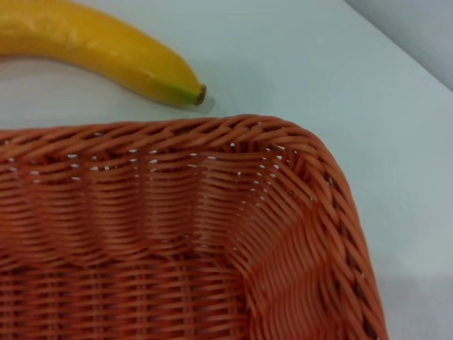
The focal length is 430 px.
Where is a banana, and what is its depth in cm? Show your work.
Pixel: (65, 31)
Edge pixels: (95, 71), (111, 17)
Apparent span = √((111 - 95)² + (71 - 17)²) = 56 px
Physical span ≈ 3.6 cm
Distance = focal length × physical span / apparent span = 430 × 3.6 / 56 = 27.6 cm
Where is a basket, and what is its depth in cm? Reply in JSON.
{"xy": [207, 228], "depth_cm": 23.1}
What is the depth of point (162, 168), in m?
0.191
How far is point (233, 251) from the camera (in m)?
0.237
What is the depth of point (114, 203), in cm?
20.1
